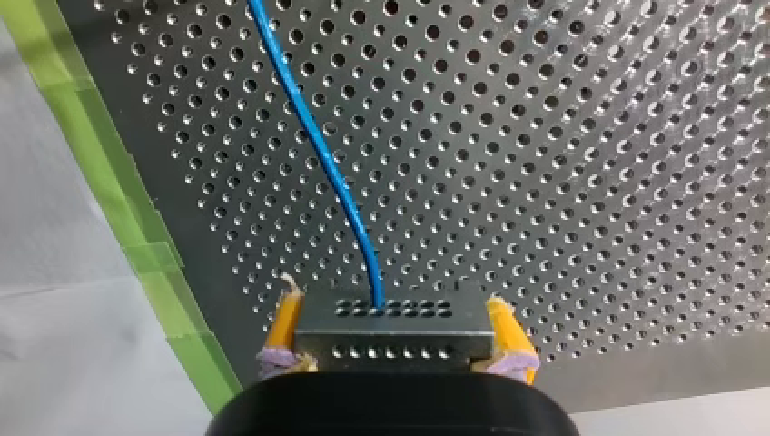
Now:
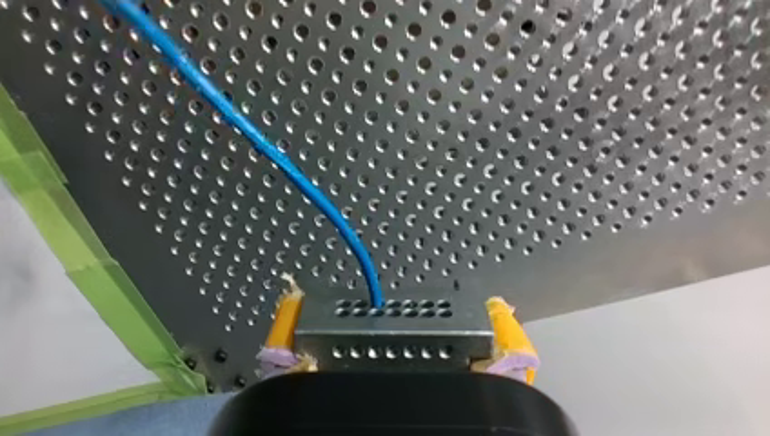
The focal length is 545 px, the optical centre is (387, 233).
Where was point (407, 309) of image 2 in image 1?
on the gripper
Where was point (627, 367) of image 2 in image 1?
out of view
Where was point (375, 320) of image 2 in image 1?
on the gripper
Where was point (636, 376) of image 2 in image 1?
out of view
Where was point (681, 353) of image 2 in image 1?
out of view
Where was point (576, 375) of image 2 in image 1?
out of view
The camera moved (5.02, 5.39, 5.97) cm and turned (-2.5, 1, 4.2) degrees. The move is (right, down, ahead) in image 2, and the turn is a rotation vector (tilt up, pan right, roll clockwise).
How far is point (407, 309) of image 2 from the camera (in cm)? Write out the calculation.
In image 1: it moves with the camera, so can't triangulate
Estimated depth: about 11.7 cm
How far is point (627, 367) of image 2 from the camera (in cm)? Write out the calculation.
In image 1: out of view, so can't triangulate
Estimated depth: about 45.2 cm
